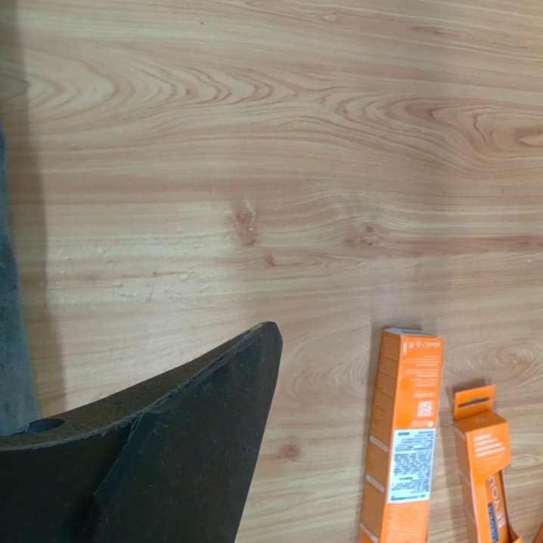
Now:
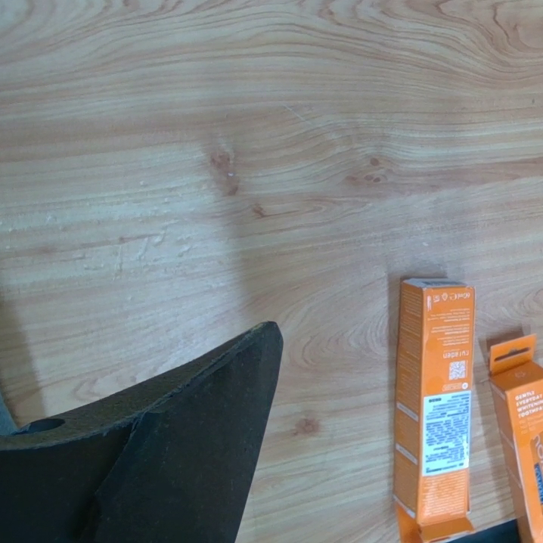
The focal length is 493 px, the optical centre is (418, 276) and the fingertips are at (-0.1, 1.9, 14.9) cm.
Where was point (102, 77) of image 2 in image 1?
[160, 145]
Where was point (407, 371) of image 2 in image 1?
[381, 408]
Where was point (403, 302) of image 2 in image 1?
[383, 347]
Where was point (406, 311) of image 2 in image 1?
[385, 355]
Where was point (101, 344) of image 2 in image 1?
[124, 361]
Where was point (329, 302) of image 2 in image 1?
[320, 342]
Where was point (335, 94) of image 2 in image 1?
[342, 173]
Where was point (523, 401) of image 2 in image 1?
[481, 443]
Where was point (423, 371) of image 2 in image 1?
[396, 407]
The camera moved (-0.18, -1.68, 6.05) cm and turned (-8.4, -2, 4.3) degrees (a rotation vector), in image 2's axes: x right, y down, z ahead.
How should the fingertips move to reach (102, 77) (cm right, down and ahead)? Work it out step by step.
In image 1: (160, 145)
Lens distortion: small
Without the rotation = (160, 145) rotated by (8.4, 2, -4.3) degrees = (158, 87)
Parallax in x = 158 − 102 = 56 px
Pixels from centre = 158 − 418 = -260 px
Depth = (focal length × move right − pixels from centre × move ahead) ÷ parallax = (493 × (-0.18) − (-260) × 6.05) ÷ 56 = (-88.74 − (-1573)) ÷ 56 = 1484.26 ÷ 56 = 26.5 cm
Right of the camera ≈ -17.3 cm
Down from the camera ≈ -10.8 cm
Offset = (right, down, depth) − fingertips = (-17.3, -10.8, 26.5) − (-0.1, 1.9, 14.9) = (-17.2, -12.7, 11.6) cm
Between the fingers? no
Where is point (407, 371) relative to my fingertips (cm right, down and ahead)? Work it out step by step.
In image 1: (381, 408)
Lens distortion: small
Without the rotation = (381, 408) rotated by (8.4, 2, -4.3) degrees = (406, 335)
Parallax in y = 335 − 371 = -36 px
Pixels from centre = 335 − 276 = 59 px
Depth = (focal length × move down − pixels from centre × move ahead) ÷ parallax = (493 × (-1.68) − 59 × 6.05) ÷ (-36) = (-828.24 − 356.95) ÷ (-36) = -1185.19 ÷ (-36) = 32.9 cm
Right of the camera = (x − centre x) × depth ÷ focal length = (407 − 418) × 32.9 ÷ 493 = -0.7 cm
Down from the camera = (y − centre y) × depth ÷ focal length = (371 − 276) × 32.9 ÷ 493 = 6.3 cm
Offset = (right, down, depth) − fingertips = (-0.7, 6.3, 32.9) − (-0.1, 1.9, 14.9) = (-0.6, 4.4, 18.0) cm
Between the fingers? no
